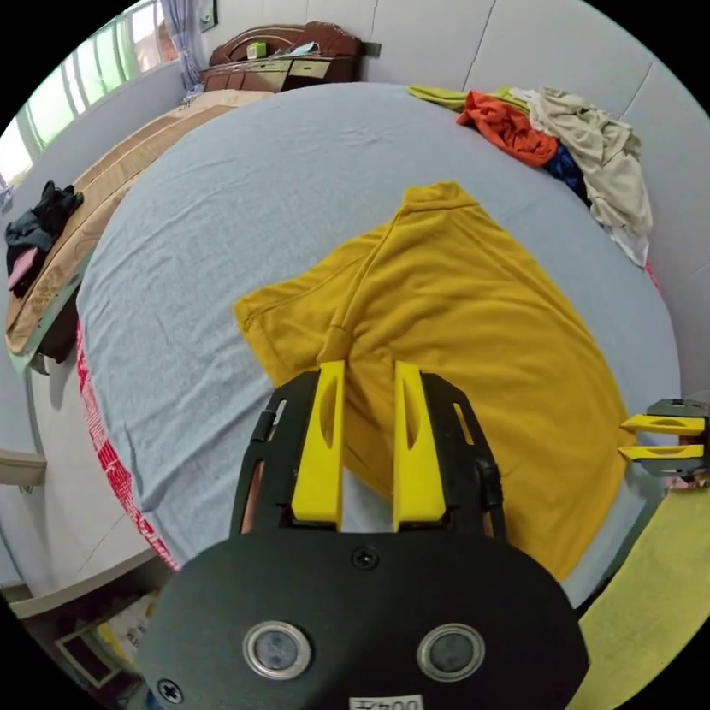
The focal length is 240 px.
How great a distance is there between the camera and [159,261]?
9.62 inches

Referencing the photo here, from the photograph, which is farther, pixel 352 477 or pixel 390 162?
pixel 390 162

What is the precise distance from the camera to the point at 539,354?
0.217 metres

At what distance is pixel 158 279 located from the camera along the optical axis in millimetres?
236

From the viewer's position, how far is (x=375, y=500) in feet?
0.577

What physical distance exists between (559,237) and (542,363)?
304 mm

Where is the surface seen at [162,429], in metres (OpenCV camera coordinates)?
(-0.188, 0.068, 0.184)

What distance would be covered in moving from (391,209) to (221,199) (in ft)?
0.781

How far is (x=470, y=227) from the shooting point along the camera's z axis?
0.252 m

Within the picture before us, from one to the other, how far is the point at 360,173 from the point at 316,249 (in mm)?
168

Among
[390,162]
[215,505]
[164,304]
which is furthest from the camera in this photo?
[390,162]

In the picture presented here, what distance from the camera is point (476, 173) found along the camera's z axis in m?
0.347

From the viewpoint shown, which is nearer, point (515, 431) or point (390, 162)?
point (515, 431)

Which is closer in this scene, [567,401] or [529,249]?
[567,401]

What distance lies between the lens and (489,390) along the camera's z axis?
20.3 centimetres

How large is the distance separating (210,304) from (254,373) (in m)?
0.094

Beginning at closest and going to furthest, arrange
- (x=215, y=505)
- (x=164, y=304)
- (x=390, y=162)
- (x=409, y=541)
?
(x=409, y=541), (x=215, y=505), (x=164, y=304), (x=390, y=162)

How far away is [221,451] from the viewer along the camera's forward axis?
0.184 metres

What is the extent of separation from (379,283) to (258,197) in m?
0.224

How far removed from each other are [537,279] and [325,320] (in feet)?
0.856

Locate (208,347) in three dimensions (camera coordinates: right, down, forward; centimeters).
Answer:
(-14.3, -0.9, 21.2)

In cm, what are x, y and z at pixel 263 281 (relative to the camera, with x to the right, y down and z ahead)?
(-9.4, -7.5, 23.3)

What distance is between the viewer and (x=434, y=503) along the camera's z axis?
60 mm
